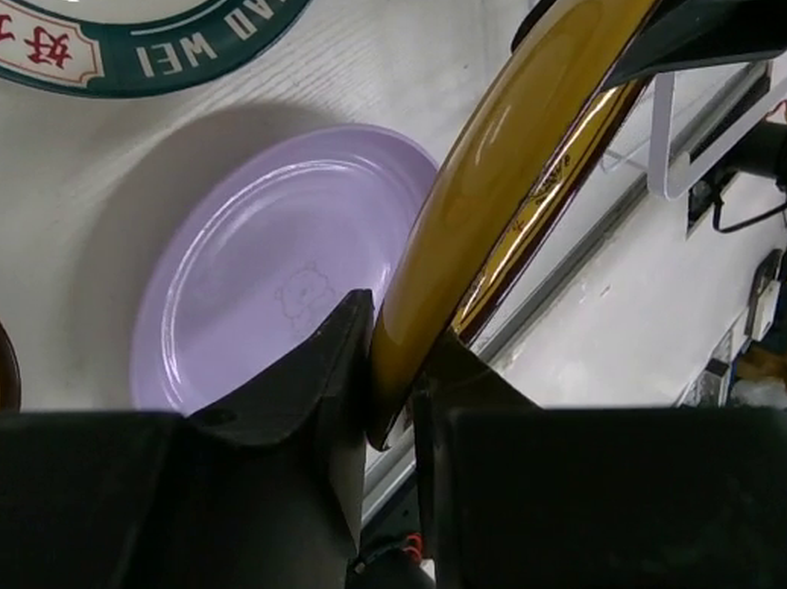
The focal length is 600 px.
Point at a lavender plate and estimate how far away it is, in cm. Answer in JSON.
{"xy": [306, 225], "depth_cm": 29.5}
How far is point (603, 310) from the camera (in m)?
0.604
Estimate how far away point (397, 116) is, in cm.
32.3
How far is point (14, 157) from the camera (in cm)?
20.3
